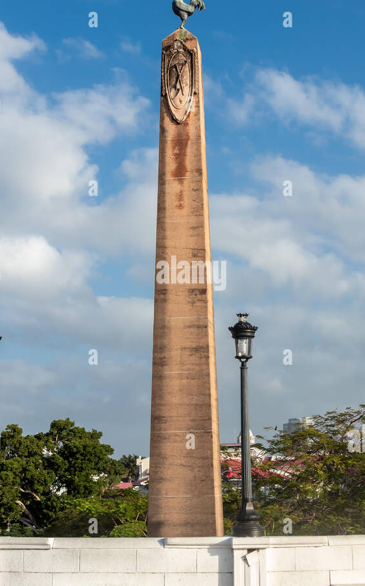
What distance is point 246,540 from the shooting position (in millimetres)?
12083

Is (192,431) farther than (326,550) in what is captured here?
Yes

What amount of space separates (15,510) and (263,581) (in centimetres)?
3051

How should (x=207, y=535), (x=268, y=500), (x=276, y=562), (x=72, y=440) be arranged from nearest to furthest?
(x=276, y=562)
(x=207, y=535)
(x=268, y=500)
(x=72, y=440)

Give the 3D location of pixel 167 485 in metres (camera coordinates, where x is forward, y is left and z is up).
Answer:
(14.86, 0.31, -3.98)

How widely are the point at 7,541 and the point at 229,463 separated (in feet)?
41.9

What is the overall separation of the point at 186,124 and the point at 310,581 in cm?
976

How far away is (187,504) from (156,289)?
4.54m

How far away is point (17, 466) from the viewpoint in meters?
41.2

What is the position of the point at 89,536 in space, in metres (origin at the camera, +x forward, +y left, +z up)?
(18.32, 2.36, -6.19)

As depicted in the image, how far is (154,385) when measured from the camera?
1529 centimetres

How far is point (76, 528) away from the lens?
2018 centimetres

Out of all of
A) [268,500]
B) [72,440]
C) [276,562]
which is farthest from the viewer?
[72,440]

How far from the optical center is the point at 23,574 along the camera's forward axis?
41.9 ft

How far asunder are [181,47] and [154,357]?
733 centimetres

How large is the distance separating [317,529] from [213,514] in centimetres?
554

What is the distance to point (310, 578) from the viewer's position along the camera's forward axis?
12.3 meters

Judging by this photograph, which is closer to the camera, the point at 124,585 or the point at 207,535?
the point at 124,585

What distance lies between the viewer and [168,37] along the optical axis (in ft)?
56.8

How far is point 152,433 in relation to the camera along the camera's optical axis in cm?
1515

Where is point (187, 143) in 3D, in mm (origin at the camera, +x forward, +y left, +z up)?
(16113, -117, 3333)

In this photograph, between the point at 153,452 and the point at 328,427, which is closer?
the point at 153,452

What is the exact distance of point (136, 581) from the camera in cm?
1234
